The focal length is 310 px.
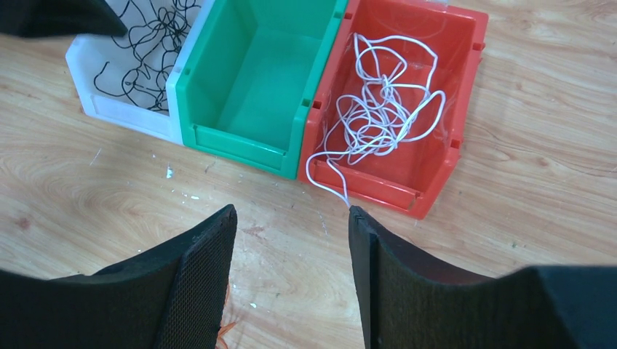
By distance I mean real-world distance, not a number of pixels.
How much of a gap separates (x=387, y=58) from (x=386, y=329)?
0.307 metres

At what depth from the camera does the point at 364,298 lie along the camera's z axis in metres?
0.109

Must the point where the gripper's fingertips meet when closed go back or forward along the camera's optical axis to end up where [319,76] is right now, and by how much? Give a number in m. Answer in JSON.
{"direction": "forward", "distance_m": 0.114}

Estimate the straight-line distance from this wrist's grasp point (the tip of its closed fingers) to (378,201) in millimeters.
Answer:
149

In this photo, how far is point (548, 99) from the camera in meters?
0.320

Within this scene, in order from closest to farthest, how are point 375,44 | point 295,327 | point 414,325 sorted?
1. point 414,325
2. point 295,327
3. point 375,44

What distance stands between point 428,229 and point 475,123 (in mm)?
121

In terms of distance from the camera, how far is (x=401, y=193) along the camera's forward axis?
0.270 m

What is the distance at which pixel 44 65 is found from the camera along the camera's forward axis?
39.1 cm

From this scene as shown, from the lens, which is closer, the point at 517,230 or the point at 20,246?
the point at 517,230

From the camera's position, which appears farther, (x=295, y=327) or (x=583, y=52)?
(x=583, y=52)

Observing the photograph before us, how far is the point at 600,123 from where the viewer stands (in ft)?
1.013

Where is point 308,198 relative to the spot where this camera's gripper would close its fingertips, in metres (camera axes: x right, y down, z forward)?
(0.009, 0.006, 0.171)

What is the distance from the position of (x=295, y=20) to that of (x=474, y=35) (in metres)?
0.180

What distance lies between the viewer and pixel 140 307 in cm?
6.1

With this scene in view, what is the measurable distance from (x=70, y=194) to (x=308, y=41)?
1.049ft

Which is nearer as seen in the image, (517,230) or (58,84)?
(517,230)

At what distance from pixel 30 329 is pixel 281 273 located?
276mm

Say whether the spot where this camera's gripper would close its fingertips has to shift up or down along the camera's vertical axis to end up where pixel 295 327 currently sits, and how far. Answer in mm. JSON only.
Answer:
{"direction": "down", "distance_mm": 126}

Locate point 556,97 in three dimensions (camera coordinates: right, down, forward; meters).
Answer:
(0.260, -0.077, 0.319)

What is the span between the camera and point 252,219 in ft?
1.050

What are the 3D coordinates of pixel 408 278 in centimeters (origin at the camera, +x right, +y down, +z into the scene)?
(2.2, 2.2, 6.5)

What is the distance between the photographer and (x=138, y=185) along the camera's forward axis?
341mm

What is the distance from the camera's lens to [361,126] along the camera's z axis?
306 mm

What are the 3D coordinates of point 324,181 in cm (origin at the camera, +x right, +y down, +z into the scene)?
(1.7, 0.8, 28.3)

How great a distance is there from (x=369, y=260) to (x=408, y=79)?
283 millimetres

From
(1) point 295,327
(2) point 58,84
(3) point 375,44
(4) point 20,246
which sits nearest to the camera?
(1) point 295,327
